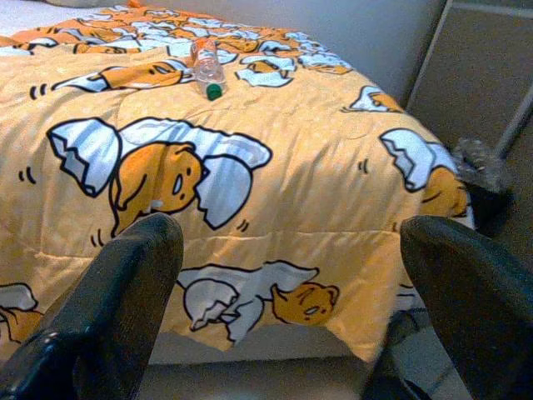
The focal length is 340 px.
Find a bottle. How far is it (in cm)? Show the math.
Location: (208, 70)
Opposite edges: (194, 72), (220, 65)
Size in pixels = sqrt((220 - 194)^2 + (72 - 65)^2) = 27 px
True size: about 5.2 cm
Distance from the camera = focal length * true size / size in pixels = 340 * 5.2 / 27 = 65.5 cm
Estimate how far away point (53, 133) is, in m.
0.450
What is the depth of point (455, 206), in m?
0.588
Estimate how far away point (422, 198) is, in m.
0.545
